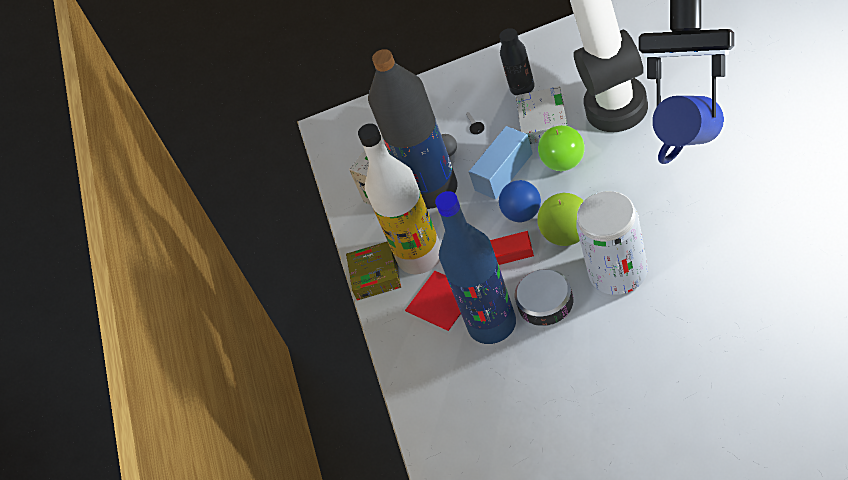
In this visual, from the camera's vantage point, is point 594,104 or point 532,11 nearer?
point 594,104

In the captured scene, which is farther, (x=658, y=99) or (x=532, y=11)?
(x=532, y=11)

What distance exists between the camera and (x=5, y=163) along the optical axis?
3.394 metres

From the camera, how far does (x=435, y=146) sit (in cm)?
201.6

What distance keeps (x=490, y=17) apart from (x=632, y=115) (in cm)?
126.0

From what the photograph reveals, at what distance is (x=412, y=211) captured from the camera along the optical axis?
1.922m

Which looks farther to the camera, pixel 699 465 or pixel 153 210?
pixel 153 210

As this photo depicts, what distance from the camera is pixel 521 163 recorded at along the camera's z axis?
82.92 inches

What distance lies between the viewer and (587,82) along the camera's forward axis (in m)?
2.052

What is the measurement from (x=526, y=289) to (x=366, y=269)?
0.880ft

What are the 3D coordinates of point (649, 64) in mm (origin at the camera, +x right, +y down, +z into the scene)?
(308, -240, 1752)

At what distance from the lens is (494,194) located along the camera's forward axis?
6.804 feet

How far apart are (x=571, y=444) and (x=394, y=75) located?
0.598m

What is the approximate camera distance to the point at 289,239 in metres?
2.989

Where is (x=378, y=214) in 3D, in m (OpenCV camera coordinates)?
(-0.068, -0.038, 1.930)

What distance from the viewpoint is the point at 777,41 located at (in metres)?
2.142

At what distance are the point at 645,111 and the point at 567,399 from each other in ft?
1.776
